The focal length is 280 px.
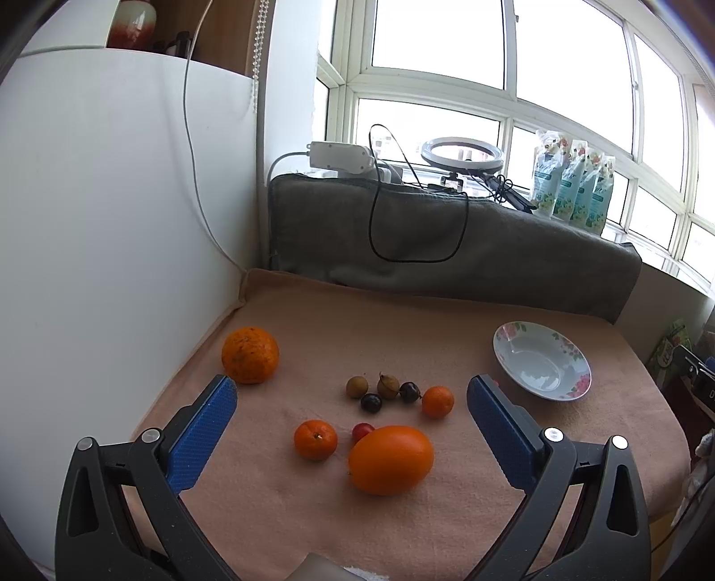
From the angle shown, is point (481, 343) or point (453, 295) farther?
point (453, 295)

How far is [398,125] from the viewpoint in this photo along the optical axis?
1.019m

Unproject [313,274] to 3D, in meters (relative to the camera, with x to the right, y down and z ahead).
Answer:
(-0.071, -0.041, 0.502)

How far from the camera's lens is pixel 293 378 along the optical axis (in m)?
0.321

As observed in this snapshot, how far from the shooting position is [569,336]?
0.406m

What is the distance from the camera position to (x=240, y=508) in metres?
0.172

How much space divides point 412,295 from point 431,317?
0.055m

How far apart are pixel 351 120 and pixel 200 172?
0.930 metres

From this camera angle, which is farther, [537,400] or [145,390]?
[537,400]

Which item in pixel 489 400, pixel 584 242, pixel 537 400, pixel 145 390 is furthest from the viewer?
pixel 584 242

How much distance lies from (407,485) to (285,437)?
0.428 feet

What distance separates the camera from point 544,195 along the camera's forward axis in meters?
0.517

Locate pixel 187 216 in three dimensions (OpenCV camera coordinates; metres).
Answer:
(-0.200, -0.097, 0.281)

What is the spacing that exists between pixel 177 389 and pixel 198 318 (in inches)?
4.17

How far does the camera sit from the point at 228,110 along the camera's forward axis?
0.293 metres

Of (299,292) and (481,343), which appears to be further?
(299,292)

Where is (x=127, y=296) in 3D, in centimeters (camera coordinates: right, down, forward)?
(-22.0, 0.0, 20.3)

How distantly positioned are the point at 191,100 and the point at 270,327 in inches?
13.26

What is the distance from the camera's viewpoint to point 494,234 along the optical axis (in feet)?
1.327

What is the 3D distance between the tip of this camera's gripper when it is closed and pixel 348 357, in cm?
23.6

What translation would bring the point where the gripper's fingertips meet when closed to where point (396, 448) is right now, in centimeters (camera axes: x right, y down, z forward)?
(3.5, 8.6, 6.3)

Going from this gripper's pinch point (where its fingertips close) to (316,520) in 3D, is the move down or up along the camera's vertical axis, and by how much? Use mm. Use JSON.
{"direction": "down", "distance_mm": 154}

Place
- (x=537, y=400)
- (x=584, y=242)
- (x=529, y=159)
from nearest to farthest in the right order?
(x=537, y=400)
(x=584, y=242)
(x=529, y=159)

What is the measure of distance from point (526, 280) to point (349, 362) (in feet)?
1.156

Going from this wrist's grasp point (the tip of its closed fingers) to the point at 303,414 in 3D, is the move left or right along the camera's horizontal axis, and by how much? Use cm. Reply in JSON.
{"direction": "left", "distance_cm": 5.2}

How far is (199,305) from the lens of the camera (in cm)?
33.8

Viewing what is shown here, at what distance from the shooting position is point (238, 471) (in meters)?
0.205
